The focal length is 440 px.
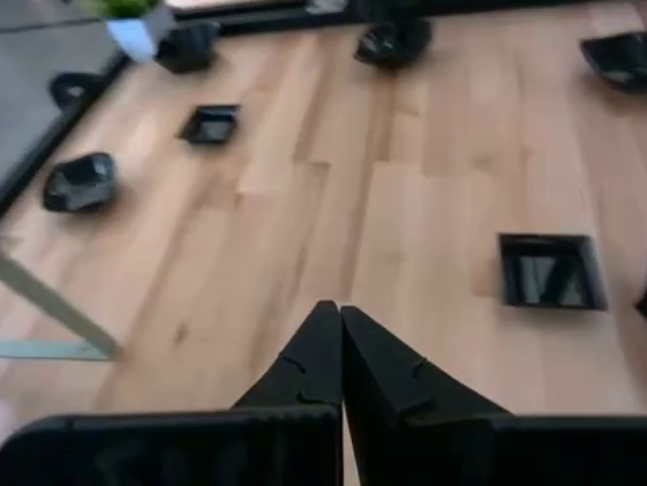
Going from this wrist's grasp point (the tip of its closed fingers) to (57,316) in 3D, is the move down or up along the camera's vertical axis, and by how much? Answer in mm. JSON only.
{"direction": "down", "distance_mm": 28}

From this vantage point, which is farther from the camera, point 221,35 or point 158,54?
point 221,35

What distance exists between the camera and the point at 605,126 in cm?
40.0

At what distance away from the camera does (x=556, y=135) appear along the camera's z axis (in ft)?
1.327

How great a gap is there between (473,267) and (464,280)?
0.013 m

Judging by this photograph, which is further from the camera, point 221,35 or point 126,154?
point 221,35

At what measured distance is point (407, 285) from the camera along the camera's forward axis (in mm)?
333

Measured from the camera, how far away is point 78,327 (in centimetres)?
29.7

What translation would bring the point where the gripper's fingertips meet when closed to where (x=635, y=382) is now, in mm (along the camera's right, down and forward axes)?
(181, 63, 155)

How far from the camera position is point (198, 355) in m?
0.325

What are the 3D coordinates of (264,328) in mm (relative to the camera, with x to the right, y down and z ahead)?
(-45, 65, 330)

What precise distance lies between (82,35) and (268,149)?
3396mm

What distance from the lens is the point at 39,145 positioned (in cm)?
52.7

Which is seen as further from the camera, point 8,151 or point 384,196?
point 8,151

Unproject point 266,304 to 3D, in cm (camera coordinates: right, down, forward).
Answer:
(-4.6, 4.9, 34.4)

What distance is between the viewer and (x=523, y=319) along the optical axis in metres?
0.301

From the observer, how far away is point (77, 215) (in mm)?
452

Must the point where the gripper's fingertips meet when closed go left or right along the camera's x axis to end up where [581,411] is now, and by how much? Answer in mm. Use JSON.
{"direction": "right", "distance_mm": 146}

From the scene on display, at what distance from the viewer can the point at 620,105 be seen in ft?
1.354

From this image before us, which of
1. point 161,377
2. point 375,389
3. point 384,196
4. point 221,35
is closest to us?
point 375,389

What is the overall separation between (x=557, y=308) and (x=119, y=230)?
386mm

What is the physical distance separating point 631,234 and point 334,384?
0.346m

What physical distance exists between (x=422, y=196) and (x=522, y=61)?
22.5cm

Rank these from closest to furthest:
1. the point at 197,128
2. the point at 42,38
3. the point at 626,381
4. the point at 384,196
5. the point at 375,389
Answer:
1. the point at 375,389
2. the point at 626,381
3. the point at 384,196
4. the point at 197,128
5. the point at 42,38

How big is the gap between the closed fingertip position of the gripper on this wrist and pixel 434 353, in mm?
207

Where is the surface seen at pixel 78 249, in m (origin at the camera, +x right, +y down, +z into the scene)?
(-0.242, 0.006, 0.419)
